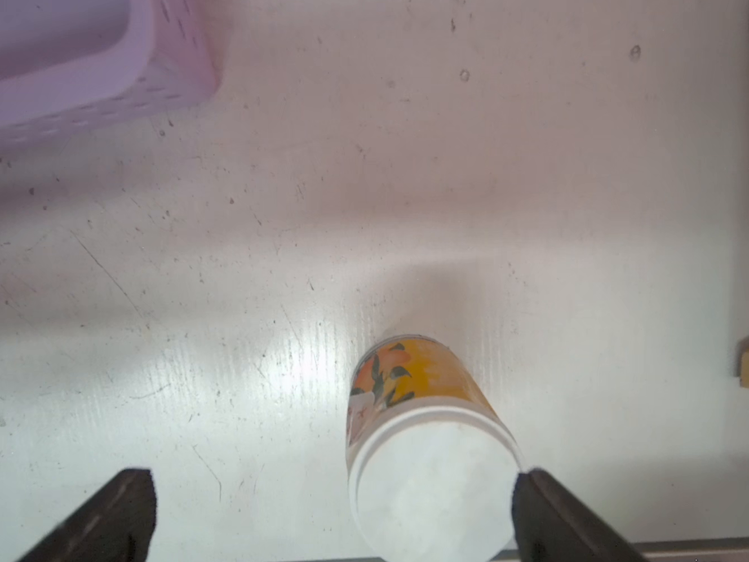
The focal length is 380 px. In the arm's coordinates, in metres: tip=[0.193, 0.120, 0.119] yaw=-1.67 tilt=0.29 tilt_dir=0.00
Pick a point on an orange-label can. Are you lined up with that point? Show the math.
Orange-label can: pixel (426, 501)
Spot straight below the gripper: (351, 338)
Offset right in the image ≈ 0.030 m
Offset up in the image ≈ -0.034 m
Image right, in the arm's axes = (cos(yaw), sin(yaw)) = (cos(-1.67), sin(-1.67)) = (-0.099, -0.995)
Image up, in the arm's axes = (-sin(yaw), cos(yaw)) = (0.995, -0.099)
Move = offset right × image right + offset up × image up = 0.030 × (-0.099, -0.995) + (-0.034) × (0.995, -0.099) = (-0.037, -0.026) m
New position = tip + move = (0.193, 0.120) + (-0.037, -0.026) = (0.156, 0.094) m
Length of the move = √((-0.037)² + (-0.026)²) = 0.045 m
Lined up (within 0.02 m)? 0.045 ≥ 0.02, so no
